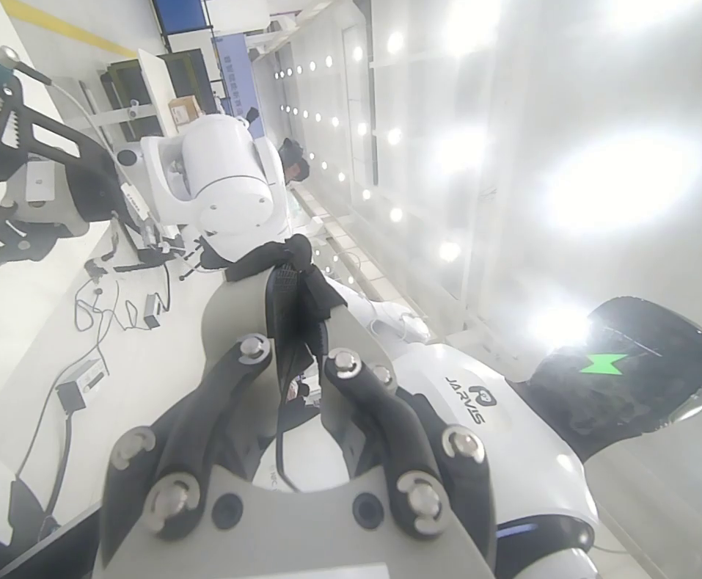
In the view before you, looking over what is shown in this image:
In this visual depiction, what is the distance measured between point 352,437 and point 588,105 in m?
4.525

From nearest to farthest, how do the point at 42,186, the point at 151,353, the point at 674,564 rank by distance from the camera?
the point at 42,186, the point at 151,353, the point at 674,564

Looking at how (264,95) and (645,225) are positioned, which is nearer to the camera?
(645,225)

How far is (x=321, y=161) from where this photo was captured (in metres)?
7.153

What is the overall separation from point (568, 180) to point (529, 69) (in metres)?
1.297

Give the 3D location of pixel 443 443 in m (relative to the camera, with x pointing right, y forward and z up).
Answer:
(0.019, 0.078, -0.034)

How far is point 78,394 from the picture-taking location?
4.221 ft

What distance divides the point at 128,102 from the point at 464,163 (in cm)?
408.4

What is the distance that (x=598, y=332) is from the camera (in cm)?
56.7

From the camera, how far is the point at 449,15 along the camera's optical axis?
4332 millimetres

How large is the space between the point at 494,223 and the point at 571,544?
466.0 cm

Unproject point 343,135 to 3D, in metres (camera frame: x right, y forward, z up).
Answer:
(-0.215, 6.646, 3.183)

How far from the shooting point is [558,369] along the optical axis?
1.879 ft

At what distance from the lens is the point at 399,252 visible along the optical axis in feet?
20.717

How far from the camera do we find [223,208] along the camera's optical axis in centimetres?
28.3

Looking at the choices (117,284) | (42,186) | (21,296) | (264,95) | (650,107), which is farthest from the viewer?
(264,95)

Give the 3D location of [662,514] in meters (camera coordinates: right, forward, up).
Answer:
(2.934, 3.714, -2.150)

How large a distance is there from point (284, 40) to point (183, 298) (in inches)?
229.93

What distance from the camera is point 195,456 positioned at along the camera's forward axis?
0.065 m

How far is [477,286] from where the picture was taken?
16.835 feet

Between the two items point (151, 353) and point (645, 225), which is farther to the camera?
point (645, 225)

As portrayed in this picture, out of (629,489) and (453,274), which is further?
(453,274)

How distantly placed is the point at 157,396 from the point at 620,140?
15.029ft
